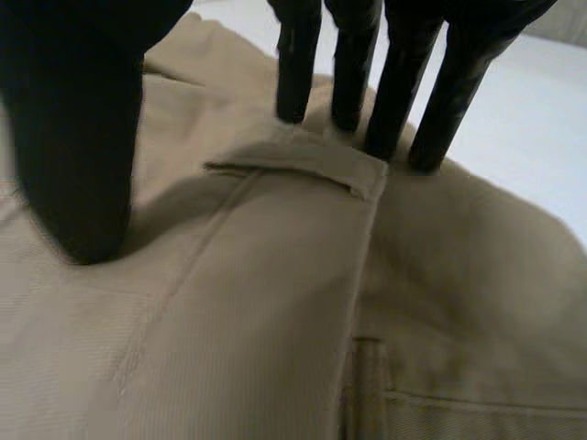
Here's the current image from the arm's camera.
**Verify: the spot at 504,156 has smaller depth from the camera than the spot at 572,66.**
Yes

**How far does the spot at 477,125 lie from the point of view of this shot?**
14.6 inches

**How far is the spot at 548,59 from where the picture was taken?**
18.1 inches

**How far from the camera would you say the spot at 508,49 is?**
19.0 inches

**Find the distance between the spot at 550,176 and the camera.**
12.7 inches

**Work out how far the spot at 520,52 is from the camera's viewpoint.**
18.7 inches

